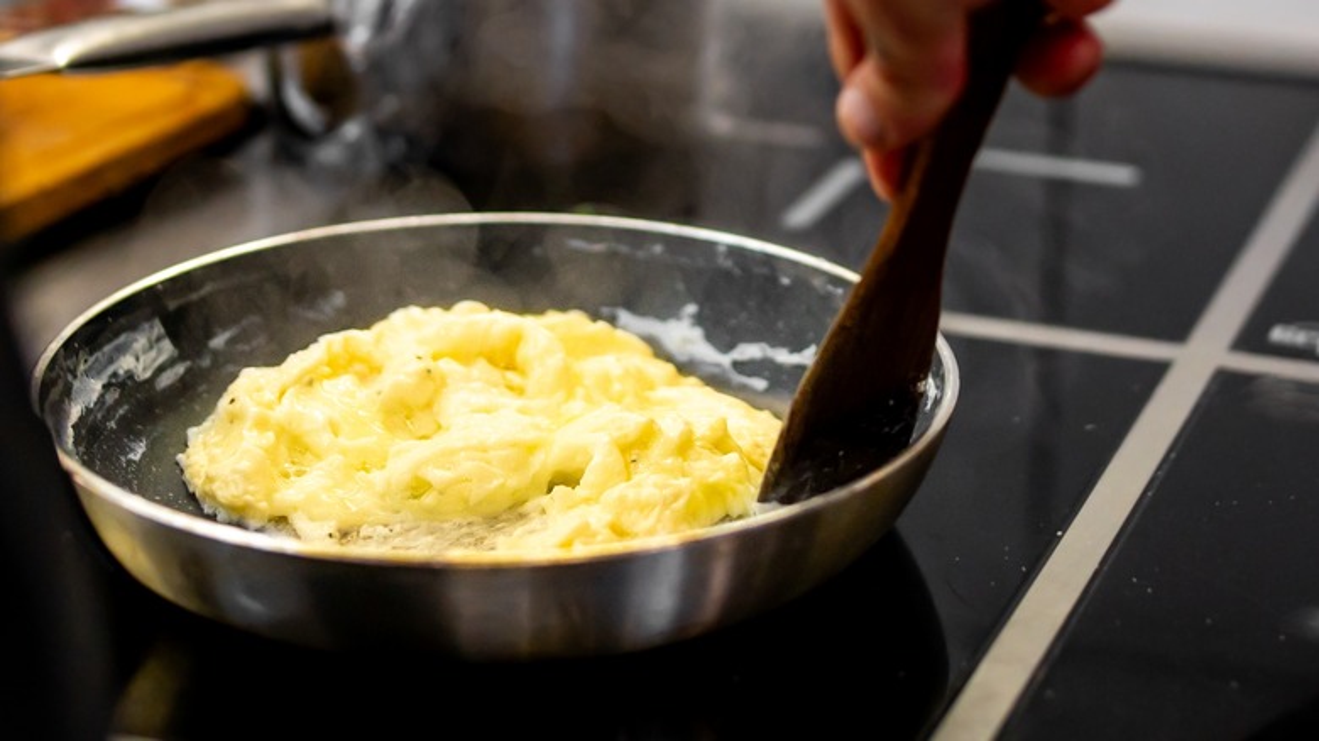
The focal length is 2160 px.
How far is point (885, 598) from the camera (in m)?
0.559
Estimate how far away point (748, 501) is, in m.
0.566
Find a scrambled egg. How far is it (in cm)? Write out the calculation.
Pixel: (479, 439)
Edge pixels: (190, 439), (773, 439)
Apparent size = 773 - 190 = 583 px
True size ≈ 15.7 cm
Distance from the camera = focal length * true size / apparent size = 2160 * 15.7 / 583 = 58.2 cm
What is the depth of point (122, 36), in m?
0.674
